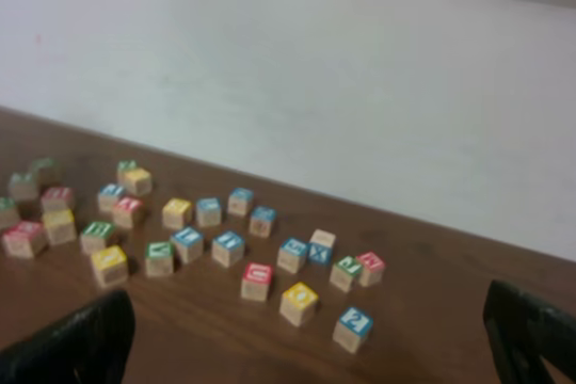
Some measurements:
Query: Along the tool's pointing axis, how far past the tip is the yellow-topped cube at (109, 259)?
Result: 25.0 cm.
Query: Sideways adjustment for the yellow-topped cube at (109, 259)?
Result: 22.1 cm left.
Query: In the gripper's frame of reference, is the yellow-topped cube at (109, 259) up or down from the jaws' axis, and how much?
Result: 16.3 cm down.
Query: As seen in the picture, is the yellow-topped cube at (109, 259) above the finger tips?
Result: Yes.
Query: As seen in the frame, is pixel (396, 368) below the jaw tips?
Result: Yes.
